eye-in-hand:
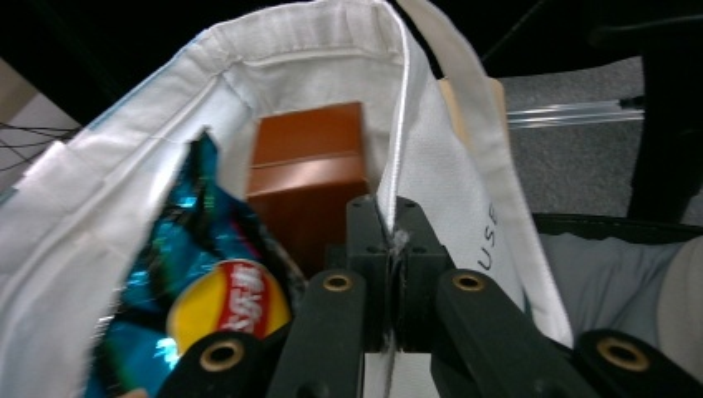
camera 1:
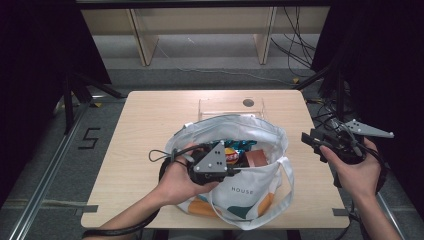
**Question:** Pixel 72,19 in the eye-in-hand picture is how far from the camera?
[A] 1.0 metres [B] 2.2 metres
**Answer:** A

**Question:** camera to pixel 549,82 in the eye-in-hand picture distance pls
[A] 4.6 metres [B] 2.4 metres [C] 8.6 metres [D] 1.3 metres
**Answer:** D

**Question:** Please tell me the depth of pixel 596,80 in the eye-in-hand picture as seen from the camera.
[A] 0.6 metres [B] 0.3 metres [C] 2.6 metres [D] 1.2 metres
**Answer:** D

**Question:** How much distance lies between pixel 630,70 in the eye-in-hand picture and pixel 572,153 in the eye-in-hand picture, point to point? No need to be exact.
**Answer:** 0.4 metres

